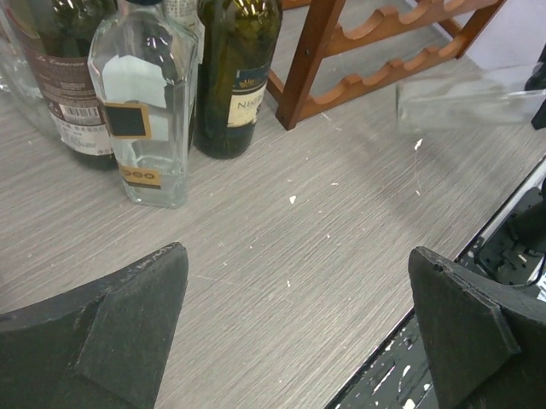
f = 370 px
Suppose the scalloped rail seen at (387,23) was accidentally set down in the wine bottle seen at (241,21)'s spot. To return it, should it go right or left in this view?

right

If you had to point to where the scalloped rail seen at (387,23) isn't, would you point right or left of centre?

left

